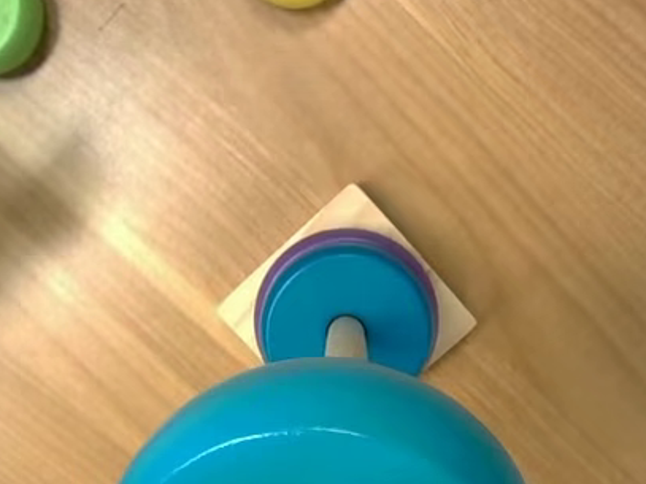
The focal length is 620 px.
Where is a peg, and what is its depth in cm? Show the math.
Pixel: (346, 338)
Edge pixels: (327, 335), (365, 338)
Size in the image = √((365 - 327)² + (338 - 335)²) = 38 px
Physical size ≈ 1.4 cm
Depth = focal length · physical size / size in the image = 620 · 1.4 / 38 = 22.8 cm
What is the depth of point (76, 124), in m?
0.279
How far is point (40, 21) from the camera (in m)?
0.263
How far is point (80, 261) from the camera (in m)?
0.292
